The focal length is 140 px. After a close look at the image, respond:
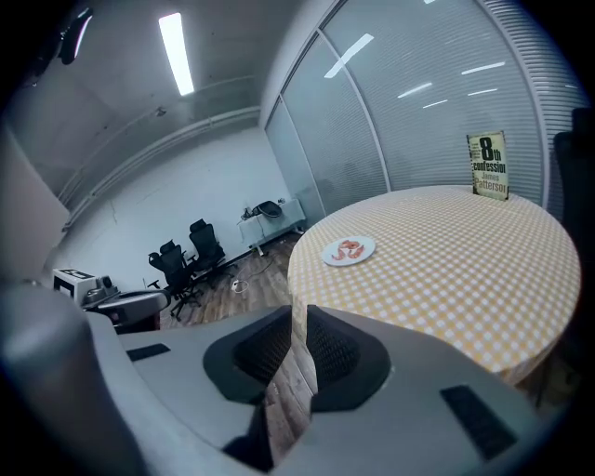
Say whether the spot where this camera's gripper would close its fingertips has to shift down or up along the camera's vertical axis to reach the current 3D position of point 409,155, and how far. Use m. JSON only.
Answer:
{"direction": "up", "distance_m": 0.627}

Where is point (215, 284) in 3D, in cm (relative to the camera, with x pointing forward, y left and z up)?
(219.3, 144.3, -83.5)

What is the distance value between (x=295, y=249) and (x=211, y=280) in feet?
8.594

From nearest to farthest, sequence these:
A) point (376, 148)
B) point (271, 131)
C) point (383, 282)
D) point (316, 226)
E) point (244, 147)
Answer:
1. point (383, 282)
2. point (316, 226)
3. point (376, 148)
4. point (271, 131)
5. point (244, 147)

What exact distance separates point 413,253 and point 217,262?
8.643ft

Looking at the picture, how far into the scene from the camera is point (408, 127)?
644mm

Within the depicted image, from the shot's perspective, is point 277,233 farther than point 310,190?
Yes

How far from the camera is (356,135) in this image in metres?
1.024

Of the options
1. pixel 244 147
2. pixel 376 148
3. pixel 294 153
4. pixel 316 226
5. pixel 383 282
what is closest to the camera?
pixel 383 282

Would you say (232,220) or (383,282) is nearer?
(383,282)

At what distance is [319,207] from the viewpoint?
216.3cm

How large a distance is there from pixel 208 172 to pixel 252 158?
0.950 metres

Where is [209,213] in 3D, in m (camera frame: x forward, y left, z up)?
(2.535, 1.763, 0.483)

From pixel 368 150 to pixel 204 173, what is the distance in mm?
2910

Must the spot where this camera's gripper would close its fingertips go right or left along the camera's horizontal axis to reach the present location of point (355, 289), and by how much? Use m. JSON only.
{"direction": "right", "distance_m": 0.122}

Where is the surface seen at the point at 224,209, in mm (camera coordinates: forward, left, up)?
(2625, 1473, 561)

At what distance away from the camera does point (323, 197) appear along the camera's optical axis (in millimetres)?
1934

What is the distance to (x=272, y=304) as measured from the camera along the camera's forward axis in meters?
1.366

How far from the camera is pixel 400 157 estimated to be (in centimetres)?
81.5

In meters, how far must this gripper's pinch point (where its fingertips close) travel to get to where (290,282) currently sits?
0.272

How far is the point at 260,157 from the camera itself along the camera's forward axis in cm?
270.1

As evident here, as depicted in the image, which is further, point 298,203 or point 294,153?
point 298,203

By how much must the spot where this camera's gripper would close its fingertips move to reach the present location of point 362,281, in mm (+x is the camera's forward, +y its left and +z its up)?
(162, -140, -38)

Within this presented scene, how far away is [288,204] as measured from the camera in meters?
2.611

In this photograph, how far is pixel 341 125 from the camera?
1.086m

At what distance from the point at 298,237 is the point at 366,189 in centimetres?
180.0

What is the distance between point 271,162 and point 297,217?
1333 mm
